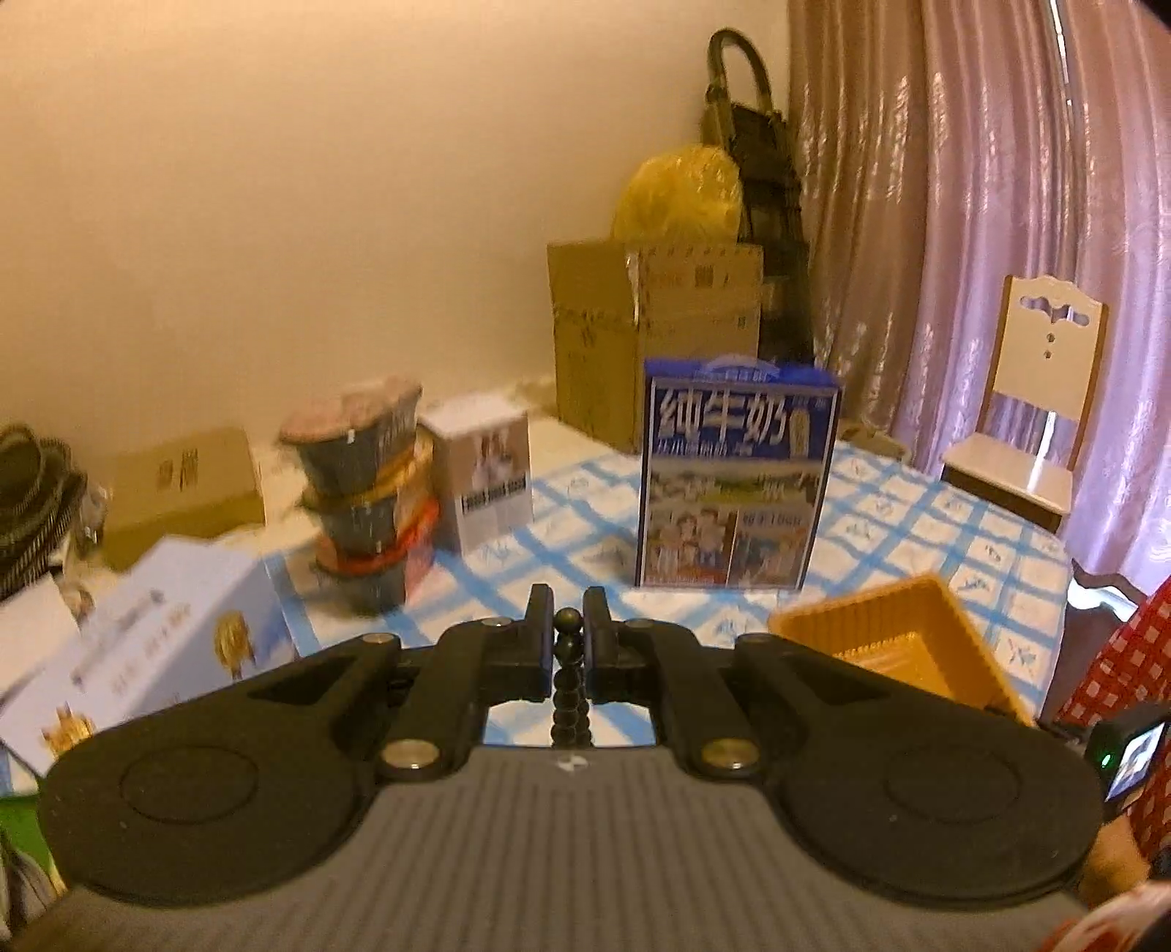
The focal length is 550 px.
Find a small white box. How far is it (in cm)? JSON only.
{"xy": [481, 477], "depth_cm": 74.0}
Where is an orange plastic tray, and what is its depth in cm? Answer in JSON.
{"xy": [908, 629], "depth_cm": 50.7}
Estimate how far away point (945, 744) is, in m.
0.052
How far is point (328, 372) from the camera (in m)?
1.128
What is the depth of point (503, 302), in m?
1.348
